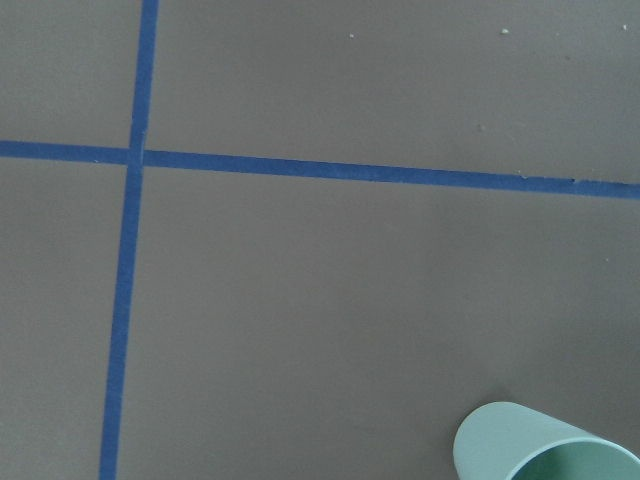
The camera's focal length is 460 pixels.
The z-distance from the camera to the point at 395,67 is 0.293 m.
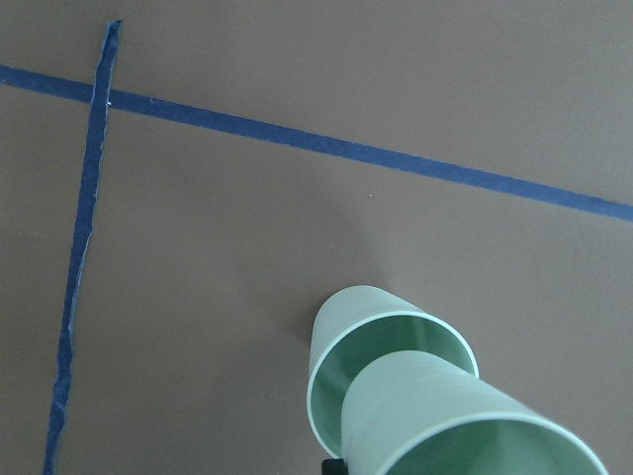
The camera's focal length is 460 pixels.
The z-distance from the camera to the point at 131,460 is 0.275 m.
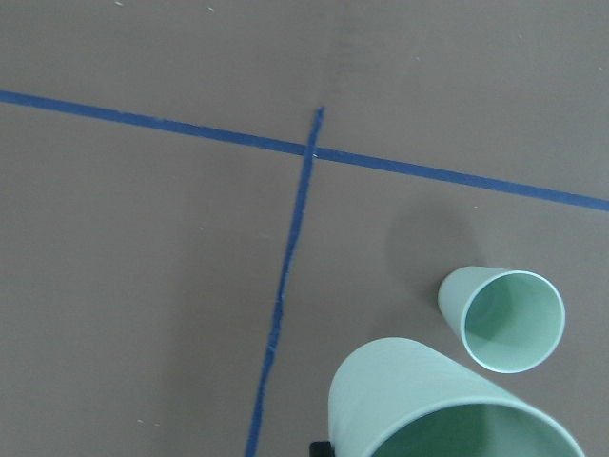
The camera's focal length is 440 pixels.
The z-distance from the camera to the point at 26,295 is 0.385 m.
